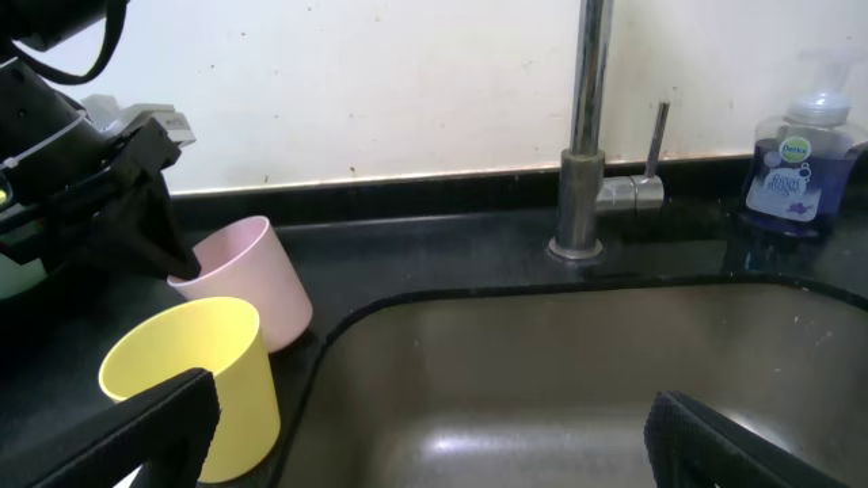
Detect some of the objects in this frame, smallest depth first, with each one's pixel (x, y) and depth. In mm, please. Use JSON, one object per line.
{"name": "yellow cup", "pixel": [220, 335], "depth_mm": 264}
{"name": "metal faucet", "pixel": [583, 191], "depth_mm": 383}
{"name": "purple soap bottle", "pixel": [804, 157], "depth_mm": 401}
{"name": "metal sink", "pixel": [539, 391], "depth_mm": 438}

